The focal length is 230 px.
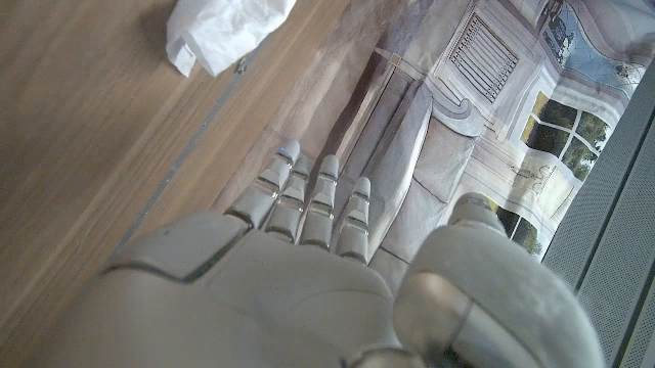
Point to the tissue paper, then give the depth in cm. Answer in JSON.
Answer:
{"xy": [225, 30], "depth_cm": 15.1}

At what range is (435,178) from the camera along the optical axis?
622mm

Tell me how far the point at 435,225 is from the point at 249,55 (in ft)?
1.88

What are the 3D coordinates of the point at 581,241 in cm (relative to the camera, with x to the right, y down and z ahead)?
(126.7, 23.4, 115.4)

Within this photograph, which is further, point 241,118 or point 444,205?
point 444,205

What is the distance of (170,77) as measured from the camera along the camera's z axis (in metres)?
0.19

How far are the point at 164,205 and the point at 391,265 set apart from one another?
0.49 m

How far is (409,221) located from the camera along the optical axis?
58.6 cm

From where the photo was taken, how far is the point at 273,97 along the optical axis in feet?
1.55

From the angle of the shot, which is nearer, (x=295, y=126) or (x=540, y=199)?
(x=295, y=126)

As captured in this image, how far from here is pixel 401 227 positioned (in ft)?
1.89

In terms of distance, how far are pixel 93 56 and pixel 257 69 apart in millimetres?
222

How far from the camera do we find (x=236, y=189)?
1.767 ft

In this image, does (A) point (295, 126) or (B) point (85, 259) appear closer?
(B) point (85, 259)

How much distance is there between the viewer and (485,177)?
64.4cm

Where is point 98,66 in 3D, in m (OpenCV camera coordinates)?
(-0.138, -0.068, 0.134)

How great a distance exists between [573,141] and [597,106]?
0.405 feet

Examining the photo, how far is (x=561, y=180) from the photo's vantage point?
655 mm
